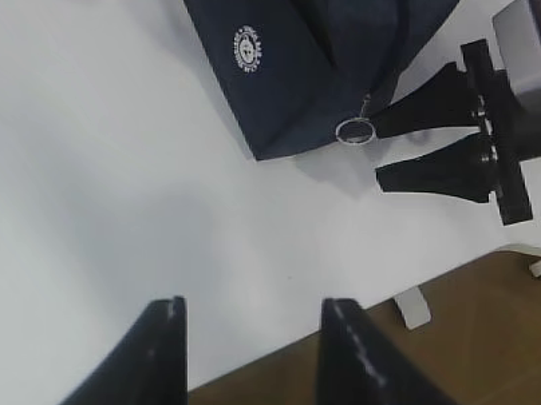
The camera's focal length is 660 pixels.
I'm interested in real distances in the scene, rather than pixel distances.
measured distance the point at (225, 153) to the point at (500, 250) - 9.9 inches.
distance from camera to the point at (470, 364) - 53.3 inches.
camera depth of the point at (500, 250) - 22.9 inches.
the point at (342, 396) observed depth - 4.0 inches.
